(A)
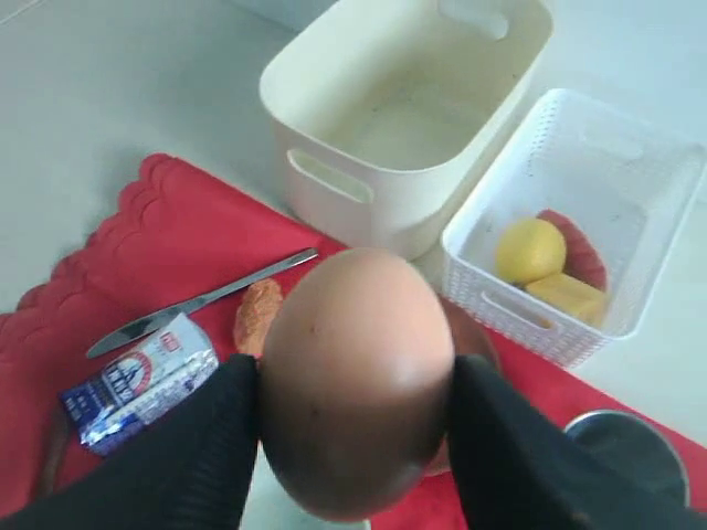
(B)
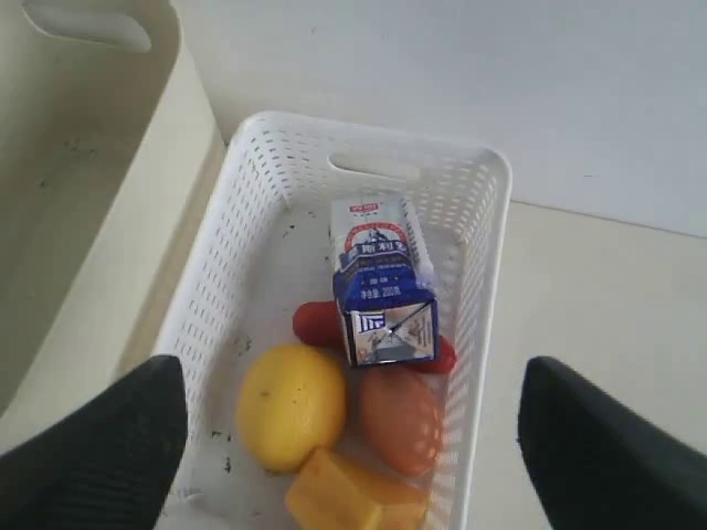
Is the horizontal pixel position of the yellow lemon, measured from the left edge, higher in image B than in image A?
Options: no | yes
no
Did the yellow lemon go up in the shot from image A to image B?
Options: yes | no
no
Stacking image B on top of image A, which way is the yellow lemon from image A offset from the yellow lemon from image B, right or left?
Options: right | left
right
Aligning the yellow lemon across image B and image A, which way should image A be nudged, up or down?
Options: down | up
down
